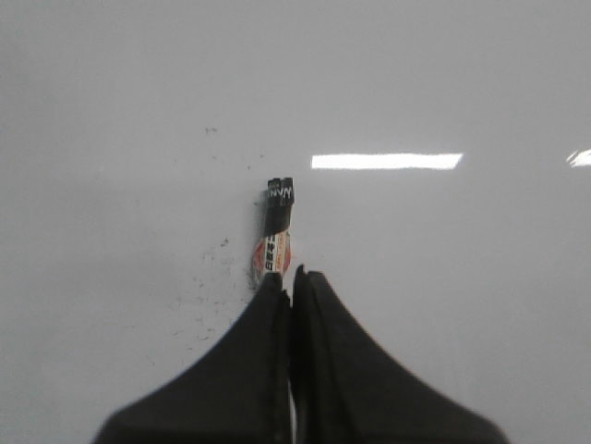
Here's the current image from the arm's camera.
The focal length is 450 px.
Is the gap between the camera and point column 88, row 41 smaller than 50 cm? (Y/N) Y.
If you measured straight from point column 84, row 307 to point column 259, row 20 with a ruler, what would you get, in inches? Somewhere around 10.5 in.
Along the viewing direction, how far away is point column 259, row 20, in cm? It's 35.3 cm away.
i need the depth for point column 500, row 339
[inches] The depth is 14.8 in.
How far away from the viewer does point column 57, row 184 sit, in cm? Close to 35.8 cm.
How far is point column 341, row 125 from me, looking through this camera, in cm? Close to 36.0 cm.
